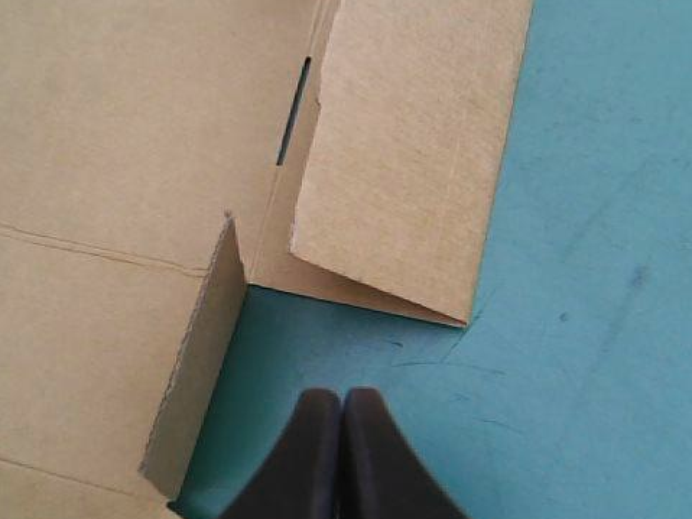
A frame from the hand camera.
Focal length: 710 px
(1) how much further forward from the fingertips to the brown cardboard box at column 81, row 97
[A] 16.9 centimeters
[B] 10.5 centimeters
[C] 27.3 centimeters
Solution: C
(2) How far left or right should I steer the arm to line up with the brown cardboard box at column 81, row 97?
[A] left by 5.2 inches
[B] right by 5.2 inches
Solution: A
